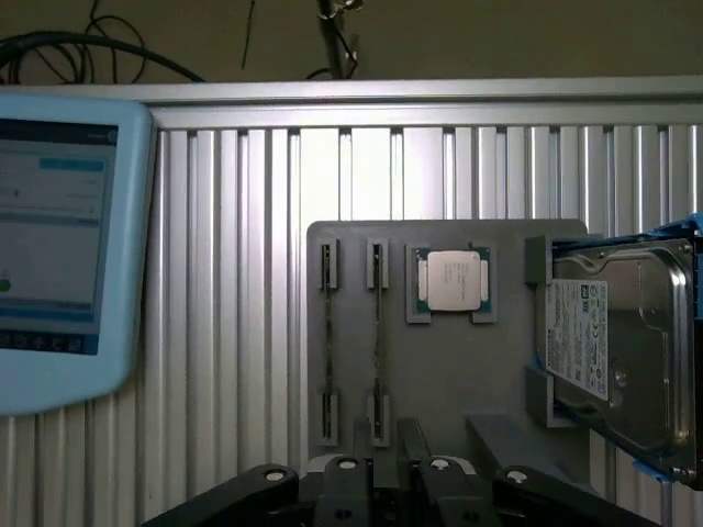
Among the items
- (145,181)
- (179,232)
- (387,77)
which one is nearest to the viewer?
(145,181)

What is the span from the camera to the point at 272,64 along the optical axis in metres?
1.24

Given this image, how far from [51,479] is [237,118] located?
1.044 feet

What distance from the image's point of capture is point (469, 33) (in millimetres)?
1218

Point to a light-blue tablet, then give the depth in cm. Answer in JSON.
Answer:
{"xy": [56, 240], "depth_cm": 30.6}

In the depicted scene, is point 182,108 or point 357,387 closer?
point 357,387

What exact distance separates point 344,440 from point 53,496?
0.23 m

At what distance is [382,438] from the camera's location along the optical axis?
300mm

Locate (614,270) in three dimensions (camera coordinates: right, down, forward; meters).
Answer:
(0.131, 0.001, 0.213)

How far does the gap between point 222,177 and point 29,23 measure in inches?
57.69

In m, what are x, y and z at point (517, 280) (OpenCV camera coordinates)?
(0.123, 0.009, 0.318)

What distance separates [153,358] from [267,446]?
0.367 feet

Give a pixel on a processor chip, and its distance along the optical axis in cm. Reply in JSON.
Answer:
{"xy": [454, 281], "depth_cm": 30.6}

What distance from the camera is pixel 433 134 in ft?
1.08

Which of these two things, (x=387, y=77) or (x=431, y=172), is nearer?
(x=431, y=172)

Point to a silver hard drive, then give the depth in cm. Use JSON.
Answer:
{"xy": [616, 339], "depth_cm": 21.1}

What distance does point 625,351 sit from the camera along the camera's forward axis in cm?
20.4

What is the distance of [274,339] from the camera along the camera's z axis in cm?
33.2

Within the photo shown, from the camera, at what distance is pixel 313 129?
336 millimetres

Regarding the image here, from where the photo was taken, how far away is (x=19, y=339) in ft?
0.99
